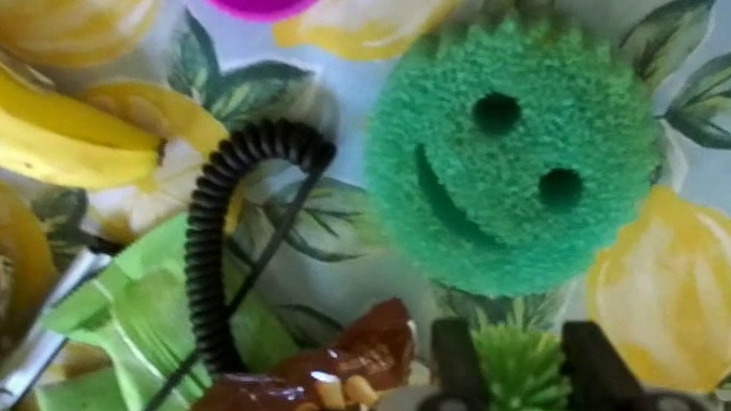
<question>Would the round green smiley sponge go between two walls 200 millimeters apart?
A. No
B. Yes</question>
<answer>B.</answer>
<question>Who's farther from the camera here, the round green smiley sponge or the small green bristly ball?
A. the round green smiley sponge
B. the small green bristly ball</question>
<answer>A.</answer>
